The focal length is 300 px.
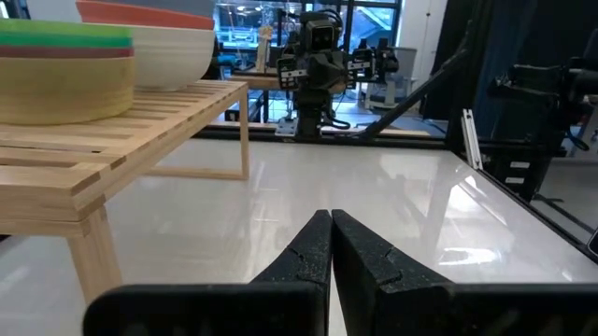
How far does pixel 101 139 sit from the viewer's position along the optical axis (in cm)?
20.2

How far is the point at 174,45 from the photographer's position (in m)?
0.342

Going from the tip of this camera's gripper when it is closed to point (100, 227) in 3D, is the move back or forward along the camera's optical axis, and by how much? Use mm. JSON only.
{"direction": "forward", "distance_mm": 50}

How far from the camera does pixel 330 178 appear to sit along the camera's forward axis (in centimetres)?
60.2

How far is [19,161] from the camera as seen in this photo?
6.53 inches

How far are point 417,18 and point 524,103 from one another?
3.649m

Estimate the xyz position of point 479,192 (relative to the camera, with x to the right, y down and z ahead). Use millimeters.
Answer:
(345, 43, 583)

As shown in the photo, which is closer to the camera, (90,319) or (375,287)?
(90,319)

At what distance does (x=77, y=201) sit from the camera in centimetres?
14.4

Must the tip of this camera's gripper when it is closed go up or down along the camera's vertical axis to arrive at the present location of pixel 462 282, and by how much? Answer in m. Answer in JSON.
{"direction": "down", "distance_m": 0.110}

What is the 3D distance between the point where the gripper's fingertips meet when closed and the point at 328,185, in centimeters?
46.5

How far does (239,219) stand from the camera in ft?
1.463

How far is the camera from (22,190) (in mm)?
142

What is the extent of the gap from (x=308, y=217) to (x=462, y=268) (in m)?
0.215

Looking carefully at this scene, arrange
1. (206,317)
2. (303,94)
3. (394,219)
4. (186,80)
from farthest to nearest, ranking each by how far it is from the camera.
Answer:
(303,94)
(394,219)
(186,80)
(206,317)

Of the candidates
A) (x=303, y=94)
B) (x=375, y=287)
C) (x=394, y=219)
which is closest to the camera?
(x=375, y=287)

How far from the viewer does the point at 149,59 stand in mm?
338

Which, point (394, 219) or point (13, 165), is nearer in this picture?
point (13, 165)

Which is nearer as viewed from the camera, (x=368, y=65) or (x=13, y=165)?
(x=13, y=165)

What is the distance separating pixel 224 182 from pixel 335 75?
282 millimetres

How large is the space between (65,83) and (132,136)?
0.212 ft

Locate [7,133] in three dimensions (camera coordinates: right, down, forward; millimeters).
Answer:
(-198, -25, 201)

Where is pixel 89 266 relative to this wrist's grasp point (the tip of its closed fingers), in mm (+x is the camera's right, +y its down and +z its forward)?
(-121, 31, 47)

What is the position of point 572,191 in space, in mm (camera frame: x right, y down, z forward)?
(2307, 179, 2550)

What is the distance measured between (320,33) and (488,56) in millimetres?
437

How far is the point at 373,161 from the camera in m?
0.709

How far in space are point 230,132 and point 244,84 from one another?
0.341m
